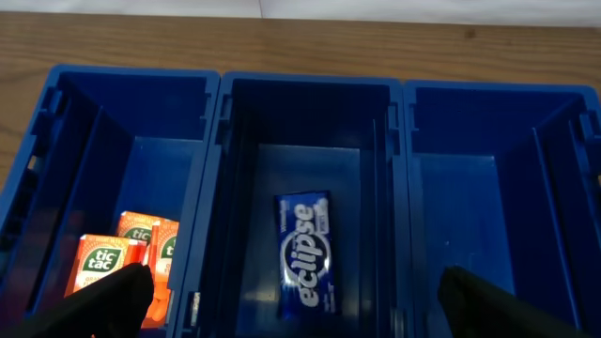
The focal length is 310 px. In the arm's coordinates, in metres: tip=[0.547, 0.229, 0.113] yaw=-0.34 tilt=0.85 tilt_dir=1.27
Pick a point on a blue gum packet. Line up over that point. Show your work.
Blue gum packet: pixel (305, 255)
Going straight down, the gripper lands at: (305, 274)
Error right in the image ≈ 0.000 m
Error up in the image ≈ 0.012 m
Image right, in the arm's axes = (cos(yaw), sin(yaw)) = (cos(-0.34), sin(-0.34)) = (0.943, -0.333)
Image up, in the arm's axes = (-sin(yaw), cos(yaw)) = (0.333, 0.943)
Move = error right · image right + error up · image up = 0.000 · (0.943, -0.333) + 0.012 · (0.333, 0.943) = (0.004, 0.011) m
New position = tip + move = (0.547, 0.229) + (0.004, 0.011) = (0.551, 0.240) m
Distance to move = √(0.004² + 0.011²) = 0.012 m
Lined up before moving (within 0.02 m)? 0.012 < 0.02, so yes
